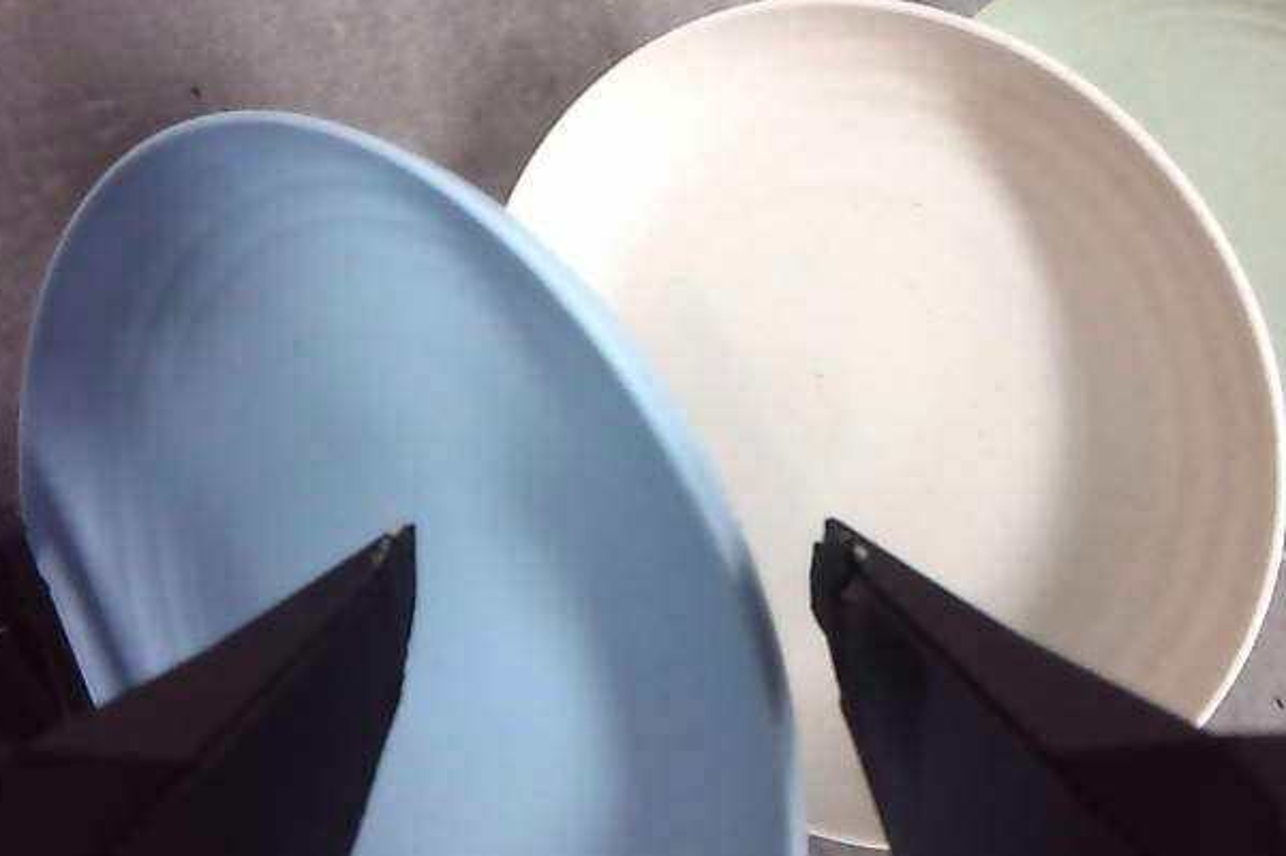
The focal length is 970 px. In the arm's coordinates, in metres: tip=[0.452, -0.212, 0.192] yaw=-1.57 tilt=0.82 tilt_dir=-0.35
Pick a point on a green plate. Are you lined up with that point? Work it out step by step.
Green plate: pixel (1169, 20)
Spot straight below the gripper: (515, 612)
Error right in the picture ~ 0.206 m
Error up in the picture ~ 0.194 m
Picture right, in the arm's axes = (cos(yaw), sin(yaw)) = (cos(-1.57), sin(-1.57)) = (0.001, -1.000)
Picture up, in the arm's axes = (-sin(yaw), cos(yaw)) = (1.000, 0.001)
Move = error right * picture right + error up * picture up = 0.206 * (0.001, -1.000) + 0.194 * (1.000, 0.001) = (0.194, -0.206) m
New position = tip + move = (0.452, -0.212) + (0.194, -0.206) = (0.646, -0.418) m
Distance to move = sqrt(0.194**2 + (-0.206)**2) = 0.283 m
Lined up (within 0.02 m)? 0.283 >= 0.02, so no
